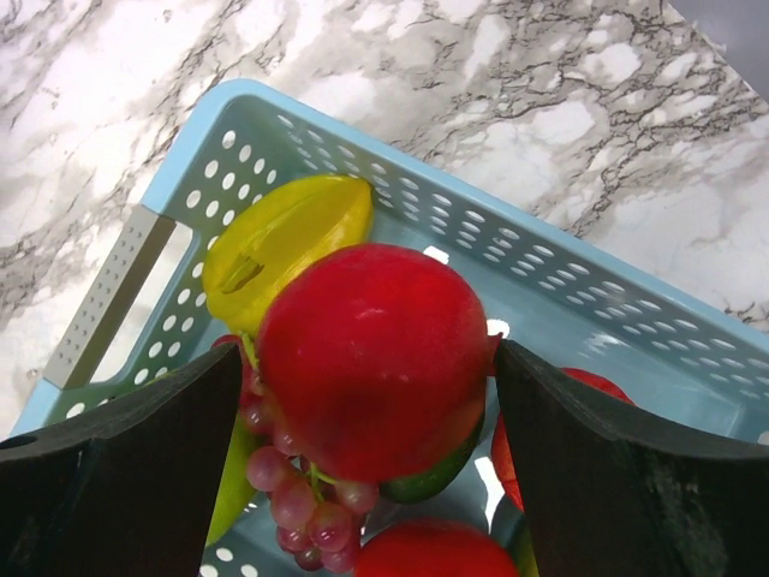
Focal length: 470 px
<question>If this were one lens of a stereo pair, which would show the larger disparity between left and right images: the red apple near (359, 325) or the yellow fruit near (282, 235)?
(1) the yellow fruit
(2) the red apple</question>
<answer>(2)</answer>
<question>Treated as a south-up map, would the yellow fruit near (282, 235) lie to the north of the red apple near (359, 325)?
(1) no
(2) yes</question>
<answer>(1)</answer>
